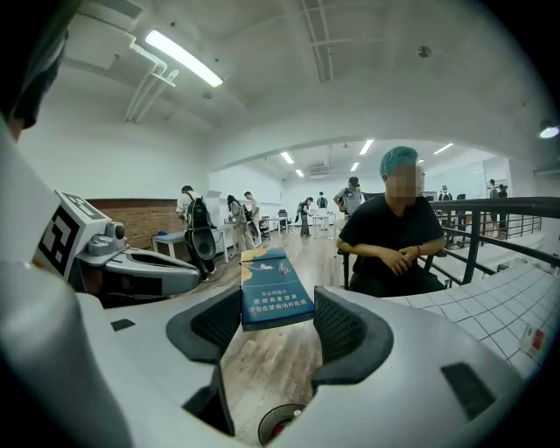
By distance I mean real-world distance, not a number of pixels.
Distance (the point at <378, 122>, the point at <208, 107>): 311 cm
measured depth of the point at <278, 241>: 430 cm
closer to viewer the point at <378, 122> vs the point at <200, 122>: the point at <378, 122>
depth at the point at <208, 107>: 195 cm
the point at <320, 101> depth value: 177 cm
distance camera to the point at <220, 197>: 323 cm
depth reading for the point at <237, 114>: 233 cm
